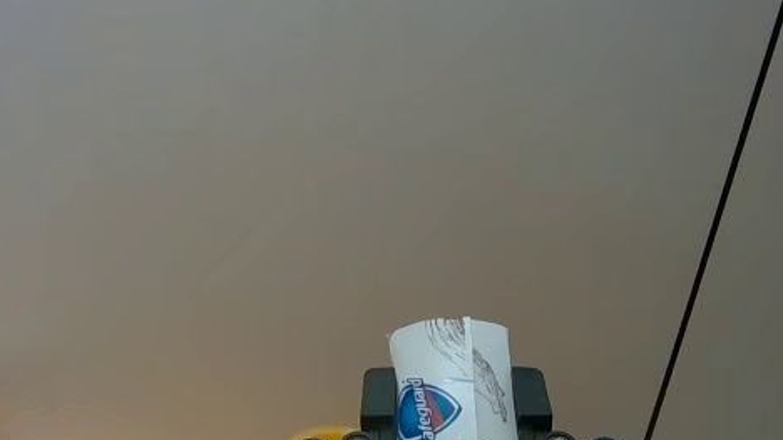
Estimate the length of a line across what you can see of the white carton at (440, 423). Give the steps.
True size ≈ 2.7 cm
Edges: (398, 426), (513, 420)
Size in pixels = √((513 − 398)² + (426 − 420)²) = 115 px
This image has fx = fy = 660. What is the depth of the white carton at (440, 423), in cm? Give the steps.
Depth = focal length × true size / size in pixels = 660 × 2.7 / 115 = 15.5 cm
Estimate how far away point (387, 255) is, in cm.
40.6
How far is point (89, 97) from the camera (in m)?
0.388
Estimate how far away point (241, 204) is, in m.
0.403
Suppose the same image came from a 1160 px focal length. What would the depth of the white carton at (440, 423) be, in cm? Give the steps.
Depth = focal length × true size / size in pixels = 1160 × 2.7 / 115 = 27.2 cm
